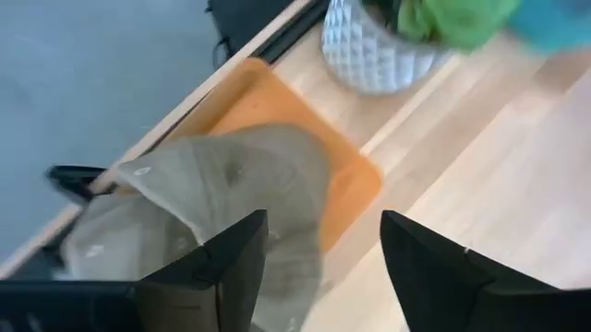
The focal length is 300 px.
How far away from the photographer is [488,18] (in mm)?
229

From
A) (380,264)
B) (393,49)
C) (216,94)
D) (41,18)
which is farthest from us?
(41,18)

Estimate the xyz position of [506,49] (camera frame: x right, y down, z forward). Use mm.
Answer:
(276, -159, 392)

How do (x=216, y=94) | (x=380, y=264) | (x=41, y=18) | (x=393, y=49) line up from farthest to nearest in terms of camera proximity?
(x=41, y=18) → (x=380, y=264) → (x=216, y=94) → (x=393, y=49)

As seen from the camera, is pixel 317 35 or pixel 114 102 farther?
pixel 114 102

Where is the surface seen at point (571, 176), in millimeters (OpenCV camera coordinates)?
(362, 10, 392)

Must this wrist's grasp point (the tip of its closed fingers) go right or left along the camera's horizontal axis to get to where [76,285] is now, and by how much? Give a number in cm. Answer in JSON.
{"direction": "left", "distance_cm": 3.7}

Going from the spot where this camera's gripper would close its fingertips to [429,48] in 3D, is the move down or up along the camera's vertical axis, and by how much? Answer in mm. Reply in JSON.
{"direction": "up", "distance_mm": 118}

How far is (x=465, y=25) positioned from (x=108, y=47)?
1.29m

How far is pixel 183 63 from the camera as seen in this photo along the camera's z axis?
1.16 metres

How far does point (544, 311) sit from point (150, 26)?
139.4 cm

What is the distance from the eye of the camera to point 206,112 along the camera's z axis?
30.6 centimetres

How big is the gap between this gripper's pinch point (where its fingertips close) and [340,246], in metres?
0.26

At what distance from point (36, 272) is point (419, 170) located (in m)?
0.44

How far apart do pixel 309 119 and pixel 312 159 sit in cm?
6.3

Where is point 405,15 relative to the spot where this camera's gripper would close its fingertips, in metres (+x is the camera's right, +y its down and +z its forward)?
(0.070, -0.134, 0.113)

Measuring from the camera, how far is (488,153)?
382 mm

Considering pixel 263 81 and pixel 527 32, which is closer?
pixel 263 81

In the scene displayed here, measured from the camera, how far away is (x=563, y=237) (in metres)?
0.39

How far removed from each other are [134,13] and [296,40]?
1110 mm

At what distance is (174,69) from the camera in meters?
1.15

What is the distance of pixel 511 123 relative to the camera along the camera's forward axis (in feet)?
1.27

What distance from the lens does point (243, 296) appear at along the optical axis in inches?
2.93

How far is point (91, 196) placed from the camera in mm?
301

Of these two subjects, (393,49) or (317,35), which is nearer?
(393,49)

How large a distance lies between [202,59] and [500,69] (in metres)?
1.05

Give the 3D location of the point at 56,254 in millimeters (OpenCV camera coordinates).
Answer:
(-255, 91, 312)
